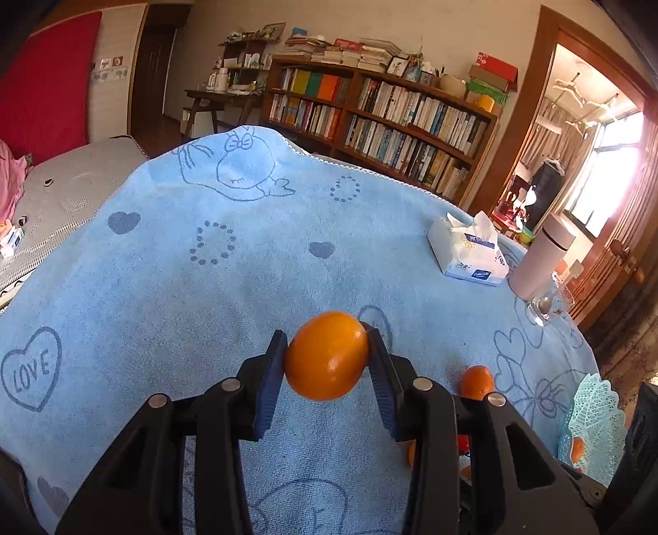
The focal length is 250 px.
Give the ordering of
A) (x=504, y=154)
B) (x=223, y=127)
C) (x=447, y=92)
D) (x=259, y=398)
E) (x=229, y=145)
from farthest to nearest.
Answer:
(x=223, y=127) > (x=504, y=154) > (x=447, y=92) > (x=229, y=145) > (x=259, y=398)

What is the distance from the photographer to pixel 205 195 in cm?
26.9

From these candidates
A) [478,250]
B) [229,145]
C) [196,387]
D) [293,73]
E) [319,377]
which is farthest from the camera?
[293,73]

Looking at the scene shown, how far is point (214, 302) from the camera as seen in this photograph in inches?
8.20

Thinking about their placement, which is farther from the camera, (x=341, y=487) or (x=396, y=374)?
(x=341, y=487)

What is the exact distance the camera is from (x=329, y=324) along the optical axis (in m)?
0.11

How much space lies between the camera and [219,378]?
166 millimetres

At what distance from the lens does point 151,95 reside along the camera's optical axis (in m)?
2.73

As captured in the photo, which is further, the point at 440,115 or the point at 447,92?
the point at 440,115

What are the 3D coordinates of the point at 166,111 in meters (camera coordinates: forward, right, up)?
(3.262, -2.946, 2.945)

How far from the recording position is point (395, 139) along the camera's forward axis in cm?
124.0

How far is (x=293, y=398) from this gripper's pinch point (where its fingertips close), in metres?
0.08

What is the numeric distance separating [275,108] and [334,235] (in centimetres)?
186.6

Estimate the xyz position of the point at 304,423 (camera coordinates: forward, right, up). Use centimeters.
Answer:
(16.1, -1.6, -11.1)

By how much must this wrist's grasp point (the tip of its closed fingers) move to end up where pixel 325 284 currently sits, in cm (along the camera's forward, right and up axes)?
(13.0, -0.1, 2.1)

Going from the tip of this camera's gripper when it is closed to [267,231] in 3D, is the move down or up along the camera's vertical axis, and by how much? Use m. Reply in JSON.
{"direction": "up", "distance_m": 0.083}

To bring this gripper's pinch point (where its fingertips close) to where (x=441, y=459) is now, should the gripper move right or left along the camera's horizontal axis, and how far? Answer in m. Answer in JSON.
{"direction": "right", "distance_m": 0.028}

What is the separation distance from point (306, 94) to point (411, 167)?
3.090 feet

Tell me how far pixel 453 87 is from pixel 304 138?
3.568 ft

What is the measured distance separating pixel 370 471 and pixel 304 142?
1.86m

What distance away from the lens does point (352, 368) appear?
0.346 ft

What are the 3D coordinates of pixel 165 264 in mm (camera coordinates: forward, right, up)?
(206, -153, 7)

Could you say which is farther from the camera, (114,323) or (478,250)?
(478,250)

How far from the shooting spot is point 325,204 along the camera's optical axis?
0.38 m

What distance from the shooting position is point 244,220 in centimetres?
29.3

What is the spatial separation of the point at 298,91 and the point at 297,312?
1865 millimetres

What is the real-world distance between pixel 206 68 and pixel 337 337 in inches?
145.28
